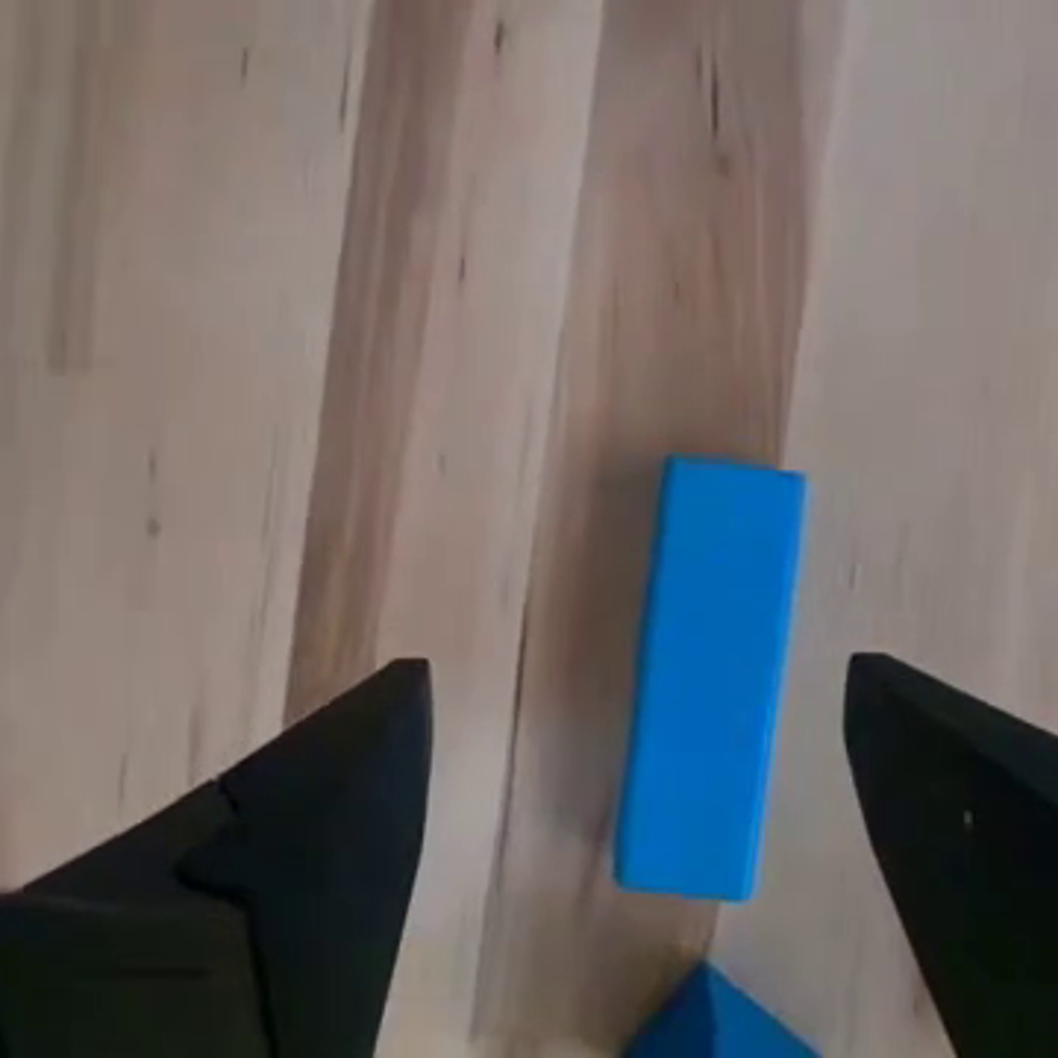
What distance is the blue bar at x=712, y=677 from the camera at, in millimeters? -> 164 mm or so.
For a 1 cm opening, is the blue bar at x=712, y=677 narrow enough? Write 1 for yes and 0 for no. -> 0
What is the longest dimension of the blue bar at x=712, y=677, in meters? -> I'd put the blue bar at x=712, y=677 at 0.075 m.
